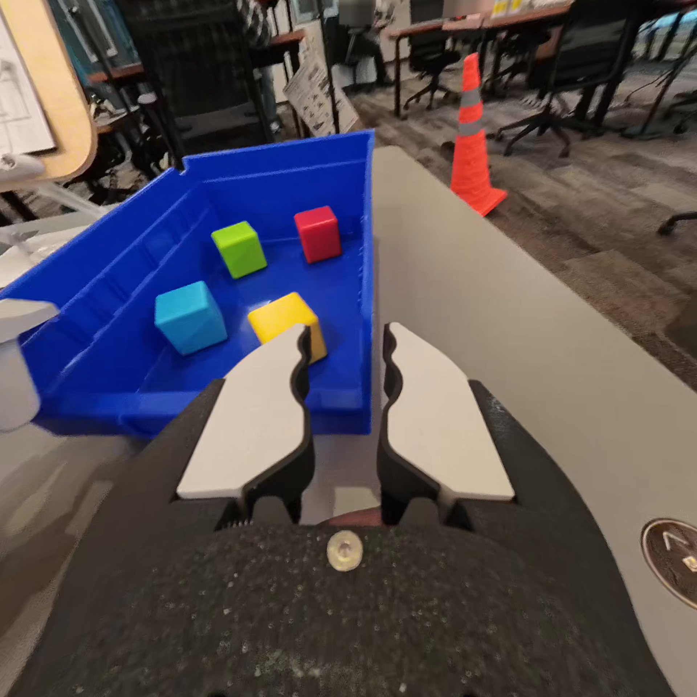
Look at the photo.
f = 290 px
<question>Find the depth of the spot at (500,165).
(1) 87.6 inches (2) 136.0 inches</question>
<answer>1</answer>
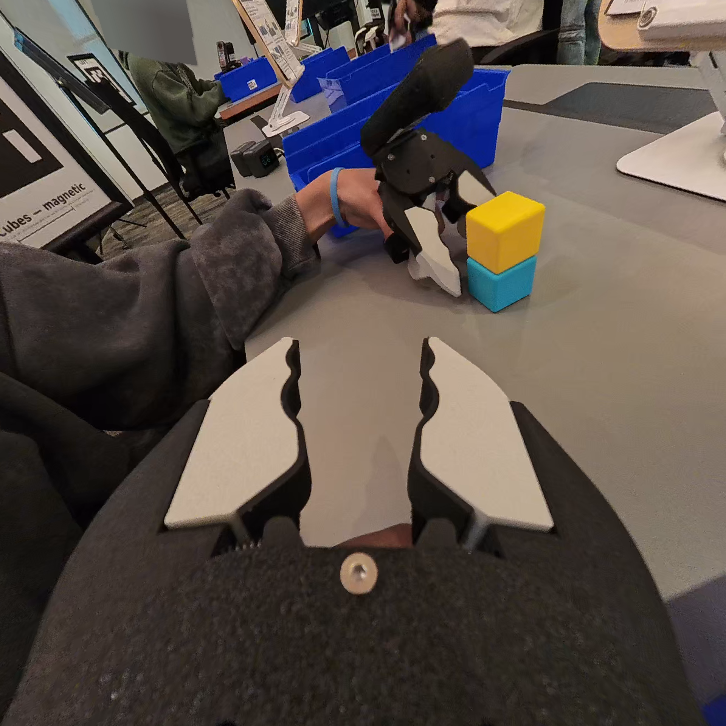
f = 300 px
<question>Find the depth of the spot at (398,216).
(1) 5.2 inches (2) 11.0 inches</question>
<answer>2</answer>
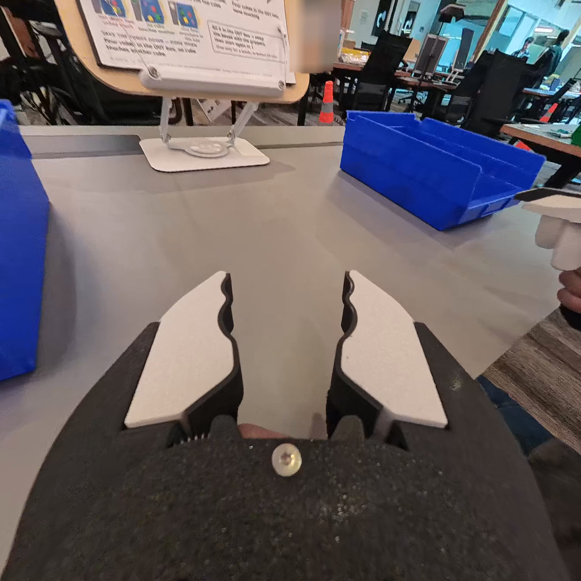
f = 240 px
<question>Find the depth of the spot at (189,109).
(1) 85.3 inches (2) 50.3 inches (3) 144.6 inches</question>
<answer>1</answer>
